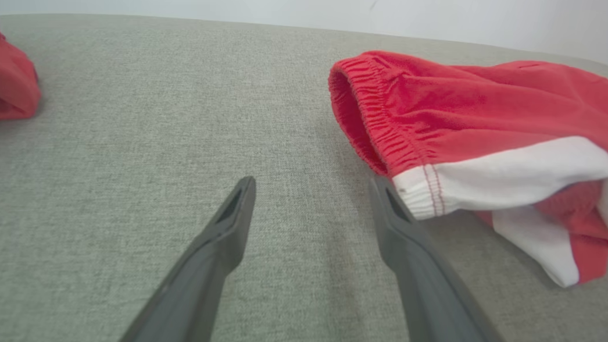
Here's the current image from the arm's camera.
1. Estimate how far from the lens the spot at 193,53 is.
0.256 m
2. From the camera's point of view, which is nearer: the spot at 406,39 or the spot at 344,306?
The spot at 344,306
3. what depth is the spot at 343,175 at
0.171 m
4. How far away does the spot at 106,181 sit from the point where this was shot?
0.148 m
